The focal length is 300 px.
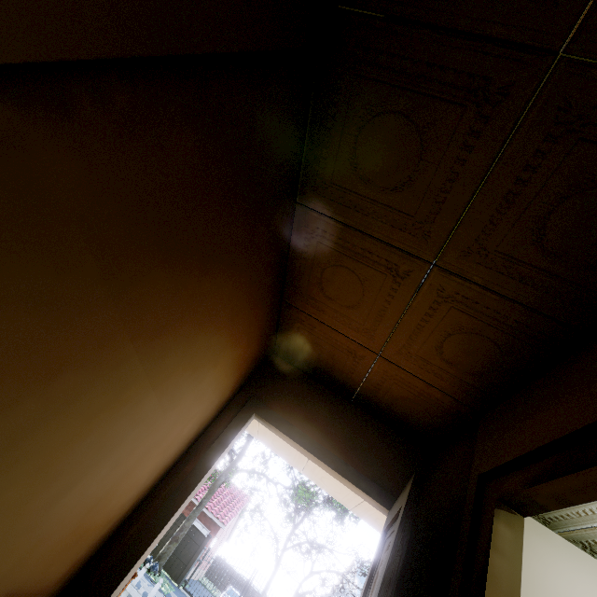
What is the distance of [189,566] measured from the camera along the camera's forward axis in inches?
679

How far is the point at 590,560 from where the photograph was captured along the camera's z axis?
249 cm

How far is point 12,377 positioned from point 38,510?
0.87 metres

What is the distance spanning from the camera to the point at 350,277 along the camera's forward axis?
221 centimetres

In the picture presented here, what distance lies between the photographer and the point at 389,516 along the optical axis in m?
2.34

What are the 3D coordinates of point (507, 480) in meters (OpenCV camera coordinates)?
(1.15, 1.00, 1.63)

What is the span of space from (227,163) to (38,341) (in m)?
0.99

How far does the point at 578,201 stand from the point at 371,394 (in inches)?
84.5

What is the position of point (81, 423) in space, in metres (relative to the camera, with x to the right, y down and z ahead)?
(-0.97, 0.56, 1.34)

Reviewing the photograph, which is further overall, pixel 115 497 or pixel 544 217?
pixel 115 497

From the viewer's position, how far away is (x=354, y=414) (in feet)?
10.1

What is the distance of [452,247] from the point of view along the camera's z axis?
1688 mm

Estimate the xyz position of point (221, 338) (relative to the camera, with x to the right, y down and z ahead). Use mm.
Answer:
(-548, 282, 2125)

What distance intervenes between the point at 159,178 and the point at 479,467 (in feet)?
7.87

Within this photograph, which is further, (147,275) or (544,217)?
(544,217)

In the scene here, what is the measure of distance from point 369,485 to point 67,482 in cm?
224

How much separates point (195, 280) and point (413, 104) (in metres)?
1.36

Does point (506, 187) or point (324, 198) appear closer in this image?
point (506, 187)

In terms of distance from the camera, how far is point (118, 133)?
2.93 feet

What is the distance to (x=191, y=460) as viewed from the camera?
8.48 ft

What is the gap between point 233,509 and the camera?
989 inches

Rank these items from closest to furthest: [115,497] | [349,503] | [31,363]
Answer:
[31,363], [115,497], [349,503]

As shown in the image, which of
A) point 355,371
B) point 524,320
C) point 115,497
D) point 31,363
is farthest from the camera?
point 355,371
